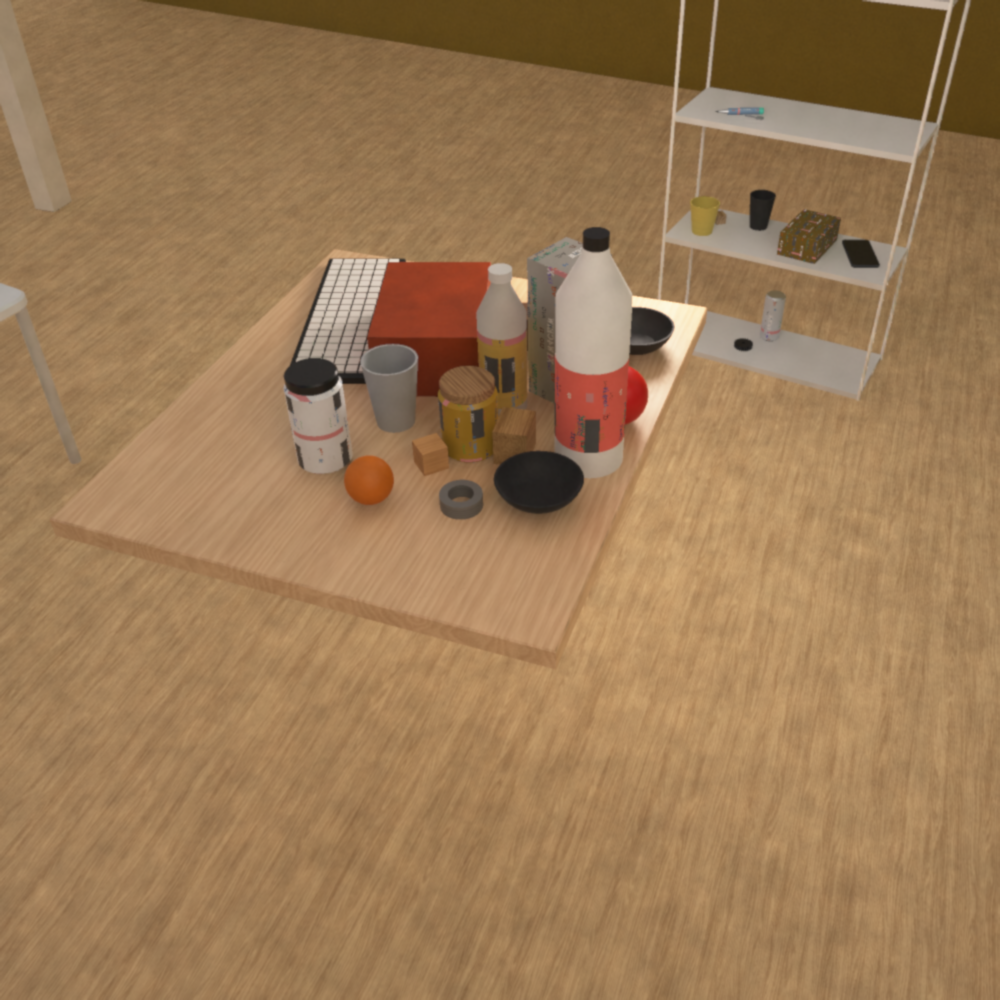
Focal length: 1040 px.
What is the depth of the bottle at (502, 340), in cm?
141.1
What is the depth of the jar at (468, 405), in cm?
131.1
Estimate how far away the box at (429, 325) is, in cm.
146.6
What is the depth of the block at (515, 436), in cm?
133.7
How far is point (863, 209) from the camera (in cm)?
354.6
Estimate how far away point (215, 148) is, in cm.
411.7
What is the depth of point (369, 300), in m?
1.64
